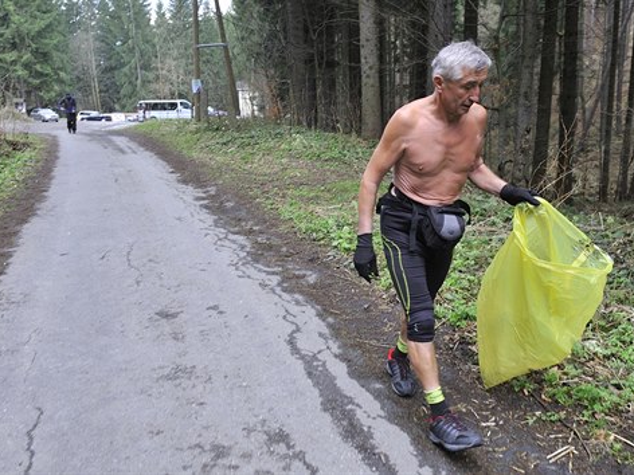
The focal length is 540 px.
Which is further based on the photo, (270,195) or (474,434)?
(270,195)

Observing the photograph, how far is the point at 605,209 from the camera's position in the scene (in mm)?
9583

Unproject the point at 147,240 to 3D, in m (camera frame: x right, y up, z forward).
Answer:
(-2.11, -0.04, 6.75)

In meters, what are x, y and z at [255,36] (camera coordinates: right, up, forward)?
(-2.65, 8.74, 23.54)

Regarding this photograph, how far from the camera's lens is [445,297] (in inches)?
177

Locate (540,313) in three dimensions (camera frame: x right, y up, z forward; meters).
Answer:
(1.16, -0.39, 2.77)

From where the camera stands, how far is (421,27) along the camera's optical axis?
1349cm

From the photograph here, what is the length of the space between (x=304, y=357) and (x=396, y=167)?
1.54 meters

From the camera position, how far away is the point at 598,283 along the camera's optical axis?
105 inches

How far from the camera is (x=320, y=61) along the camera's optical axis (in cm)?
1925

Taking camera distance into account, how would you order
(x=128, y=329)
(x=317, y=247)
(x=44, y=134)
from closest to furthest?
(x=128, y=329) → (x=317, y=247) → (x=44, y=134)

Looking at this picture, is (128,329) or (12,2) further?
(12,2)

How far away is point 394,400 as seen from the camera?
3154 mm

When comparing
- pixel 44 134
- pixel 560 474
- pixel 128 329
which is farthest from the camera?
pixel 44 134

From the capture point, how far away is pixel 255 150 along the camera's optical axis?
44.6 ft

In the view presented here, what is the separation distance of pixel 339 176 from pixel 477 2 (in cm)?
570

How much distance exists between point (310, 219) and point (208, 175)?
483cm

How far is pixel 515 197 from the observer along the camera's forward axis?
9.74 ft

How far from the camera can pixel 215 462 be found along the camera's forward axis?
2.66 meters

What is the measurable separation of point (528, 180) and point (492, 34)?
3038 mm

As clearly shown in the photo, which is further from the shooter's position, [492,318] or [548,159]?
[548,159]

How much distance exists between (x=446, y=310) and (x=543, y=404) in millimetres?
1289

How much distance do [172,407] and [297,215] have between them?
469 centimetres
